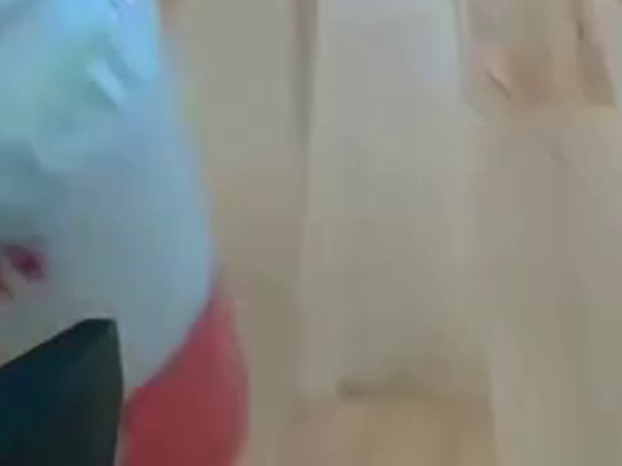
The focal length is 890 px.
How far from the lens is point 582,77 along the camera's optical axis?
0.257m

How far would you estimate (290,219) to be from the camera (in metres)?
0.231

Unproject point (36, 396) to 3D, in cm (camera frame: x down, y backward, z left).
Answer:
(1.5, -8.4, 2.6)

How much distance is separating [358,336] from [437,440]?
0.031 metres

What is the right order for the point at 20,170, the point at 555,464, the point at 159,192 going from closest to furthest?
1. the point at 20,170
2. the point at 159,192
3. the point at 555,464

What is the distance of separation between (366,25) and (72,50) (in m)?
0.179

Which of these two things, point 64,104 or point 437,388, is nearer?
point 64,104

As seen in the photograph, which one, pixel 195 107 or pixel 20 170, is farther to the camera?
pixel 195 107

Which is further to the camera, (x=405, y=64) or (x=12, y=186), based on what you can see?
(x=405, y=64)

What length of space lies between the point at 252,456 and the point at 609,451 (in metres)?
0.075

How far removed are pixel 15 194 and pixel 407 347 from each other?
4.45 inches

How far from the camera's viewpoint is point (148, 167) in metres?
0.130

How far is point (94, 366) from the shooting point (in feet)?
0.314

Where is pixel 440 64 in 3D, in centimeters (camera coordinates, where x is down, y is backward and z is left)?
(-5.1, -26.6, -3.9)

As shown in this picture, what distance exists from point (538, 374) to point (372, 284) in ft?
0.147

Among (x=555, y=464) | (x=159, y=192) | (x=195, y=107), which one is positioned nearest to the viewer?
(x=159, y=192)

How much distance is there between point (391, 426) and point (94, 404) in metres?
0.107

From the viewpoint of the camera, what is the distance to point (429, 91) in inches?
10.20

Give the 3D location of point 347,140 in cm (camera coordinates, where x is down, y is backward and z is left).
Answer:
(-2.6, -24.8, -1.0)

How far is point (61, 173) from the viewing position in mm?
116

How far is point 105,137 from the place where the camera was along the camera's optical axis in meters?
0.119

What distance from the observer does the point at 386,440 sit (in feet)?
0.623

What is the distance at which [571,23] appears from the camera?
273mm
